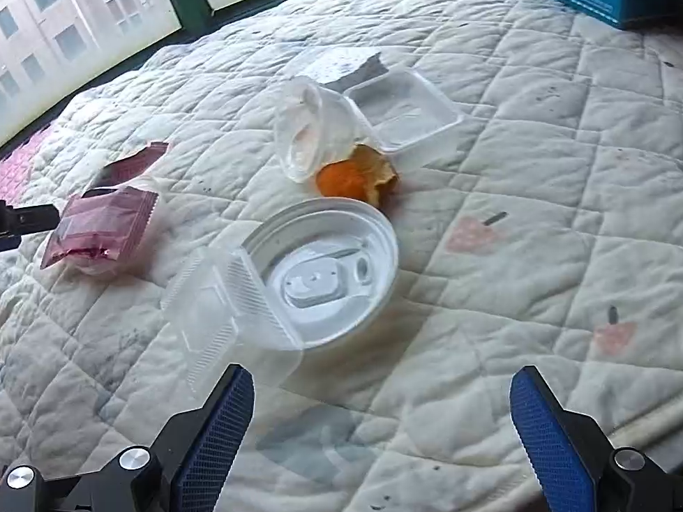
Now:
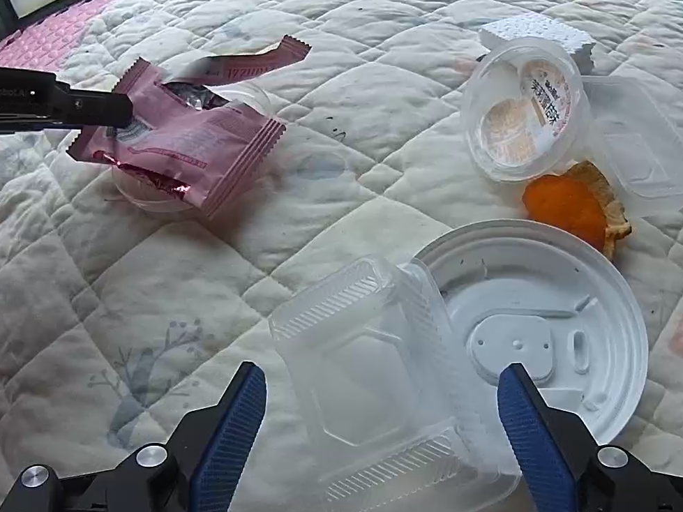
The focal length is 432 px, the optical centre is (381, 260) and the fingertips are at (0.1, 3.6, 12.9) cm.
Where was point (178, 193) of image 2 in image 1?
[104, 256]
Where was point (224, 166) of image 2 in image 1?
[126, 230]
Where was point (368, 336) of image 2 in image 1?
[204, 291]
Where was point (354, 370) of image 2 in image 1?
[200, 313]
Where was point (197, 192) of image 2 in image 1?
[114, 251]
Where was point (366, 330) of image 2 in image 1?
[202, 288]
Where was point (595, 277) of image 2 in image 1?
[362, 220]
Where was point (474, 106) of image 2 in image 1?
[282, 139]
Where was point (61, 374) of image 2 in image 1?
[61, 392]
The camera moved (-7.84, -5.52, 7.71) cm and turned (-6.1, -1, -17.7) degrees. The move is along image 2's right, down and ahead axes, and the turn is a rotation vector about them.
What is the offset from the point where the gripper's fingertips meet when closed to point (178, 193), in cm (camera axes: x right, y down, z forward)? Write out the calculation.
In image 1: (104, 256)
Lens distortion: too large to triangulate
Depth ≈ 17.4 cm
Right of the camera ≈ -9.0 cm
Down from the camera ≈ -2.9 cm
Offset = (right, down, depth) - fingertips = (-9.0, -2.9, 17.4) - (0.1, 3.6, 12.9) = (-9.1, -6.5, 4.5) cm
Would the fingertips close on that exact spot? no
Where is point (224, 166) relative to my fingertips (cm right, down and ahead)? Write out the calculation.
In image 1: (126, 230)
Lens distortion: too large to triangulate
Depth ≈ 18.1 cm
Right of the camera ≈ -7.1 cm
Down from the camera ≈ -4.2 cm
Offset = (right, down, depth) - fingertips = (-7.1, -4.2, 18.1) - (0.1, 3.6, 12.9) = (-7.2, -7.8, 5.2) cm
Would the fingertips close on that exact spot? no
